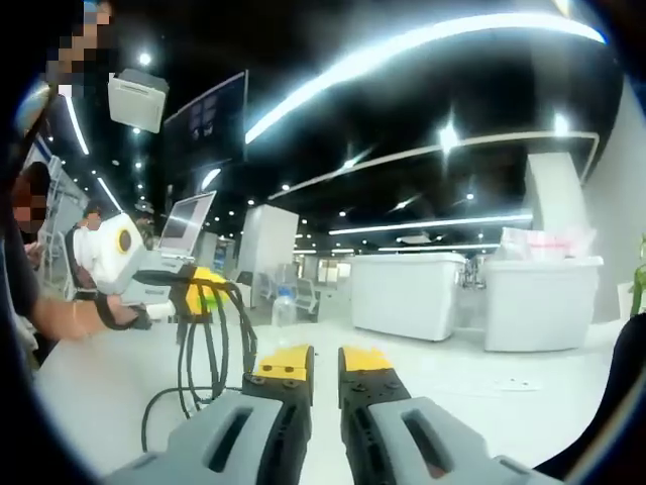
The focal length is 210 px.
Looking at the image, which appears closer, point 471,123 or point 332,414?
point 332,414

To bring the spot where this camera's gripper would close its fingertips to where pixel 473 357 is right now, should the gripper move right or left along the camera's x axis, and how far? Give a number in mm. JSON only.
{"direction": "right", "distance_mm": 340}

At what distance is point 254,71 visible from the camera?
5.457 feet

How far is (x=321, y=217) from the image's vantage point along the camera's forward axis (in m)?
5.378

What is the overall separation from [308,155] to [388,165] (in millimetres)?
1329

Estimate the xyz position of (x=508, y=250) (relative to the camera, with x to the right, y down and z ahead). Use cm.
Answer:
(46.1, 1.8, 42.4)

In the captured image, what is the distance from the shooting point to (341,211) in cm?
519.3

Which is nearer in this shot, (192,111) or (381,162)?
(192,111)

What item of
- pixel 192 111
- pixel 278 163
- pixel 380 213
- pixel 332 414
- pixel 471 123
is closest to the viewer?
pixel 332 414

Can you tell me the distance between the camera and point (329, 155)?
10.645 ft

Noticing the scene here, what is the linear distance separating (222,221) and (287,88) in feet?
13.307

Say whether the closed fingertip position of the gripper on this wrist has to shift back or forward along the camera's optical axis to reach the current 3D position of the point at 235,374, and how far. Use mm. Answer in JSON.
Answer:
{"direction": "forward", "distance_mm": 142}

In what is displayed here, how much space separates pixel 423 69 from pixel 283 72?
1.474 metres

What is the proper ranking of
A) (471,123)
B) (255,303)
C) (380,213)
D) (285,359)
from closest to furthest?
(285,359), (471,123), (255,303), (380,213)

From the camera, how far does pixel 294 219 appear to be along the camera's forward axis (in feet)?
18.155

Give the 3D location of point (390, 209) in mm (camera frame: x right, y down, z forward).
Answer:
(1300, -769, 4728)

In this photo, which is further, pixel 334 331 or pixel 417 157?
pixel 417 157

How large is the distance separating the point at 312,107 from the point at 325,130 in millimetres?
453

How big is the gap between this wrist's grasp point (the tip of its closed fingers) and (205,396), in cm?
22.6

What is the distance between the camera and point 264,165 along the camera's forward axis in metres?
3.680

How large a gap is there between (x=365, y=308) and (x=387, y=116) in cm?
245.5

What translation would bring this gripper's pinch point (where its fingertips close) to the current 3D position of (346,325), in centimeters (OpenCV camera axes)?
(4.3, 27.3, 68.1)

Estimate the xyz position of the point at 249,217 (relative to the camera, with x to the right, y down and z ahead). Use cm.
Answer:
(-215.1, -66.3, 521.5)

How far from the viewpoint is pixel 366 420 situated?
0.048 m

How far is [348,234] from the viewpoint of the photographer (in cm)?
536.3

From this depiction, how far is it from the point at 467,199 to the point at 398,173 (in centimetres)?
157.8

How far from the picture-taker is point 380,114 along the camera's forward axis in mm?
2281
